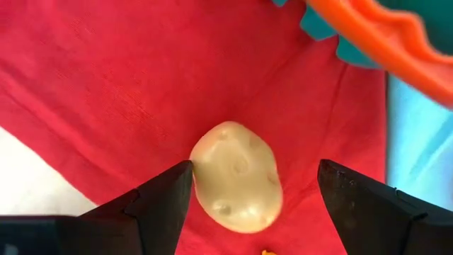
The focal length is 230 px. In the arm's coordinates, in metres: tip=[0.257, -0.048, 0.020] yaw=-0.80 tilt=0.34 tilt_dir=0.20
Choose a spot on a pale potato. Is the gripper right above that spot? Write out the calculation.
Pale potato: at (237, 176)
Spot straight below the gripper: (249, 170)
Offset right in the image ≈ -0.007 m
Offset up in the image ≈ -0.002 m
Image right, in the arm's axes = (cos(yaw), sin(yaw)) = (cos(-0.80), sin(-0.80)) = (0.697, -0.717)
Image up, in the arm's axes = (-sin(yaw), cos(yaw)) = (0.717, 0.697)
Move = offset right × image right + offset up × image up = -0.007 × (0.697, -0.717) + (-0.002) × (0.717, 0.697) = (-0.006, 0.004) m
Target = tip + move = (0.257, -0.048) + (-0.006, 0.004) = (0.251, -0.044) m
Length of the move = √((-0.006)² + 0.004²) = 0.007 m
Lined up (within 0.02 m)? 0.007 < 0.02, so yes
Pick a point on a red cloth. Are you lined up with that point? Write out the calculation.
Red cloth: at (106, 84)
Spot straight below the gripper: (249, 170)
Offset right in the image ≈ -0.069 m
Offset up in the image ≈ 0.042 m
Image right, in the arm's axes = (cos(yaw), sin(yaw)) = (cos(-0.80), sin(-0.80)) = (0.697, -0.717)
Image up, in the arm's axes = (-sin(yaw), cos(yaw)) = (0.717, 0.697)
Move = offset right × image right + offset up × image up = -0.069 × (0.697, -0.717) + 0.042 × (0.717, 0.697) = (-0.018, 0.079) m
Target = tip + move = (0.257, -0.048) + (-0.018, 0.079) = (0.239, 0.031) m
Length of the move = √((-0.018)² + 0.079²) = 0.081 m
Lined up (within 0.02 m)? 0.081 ≥ 0.02, so no
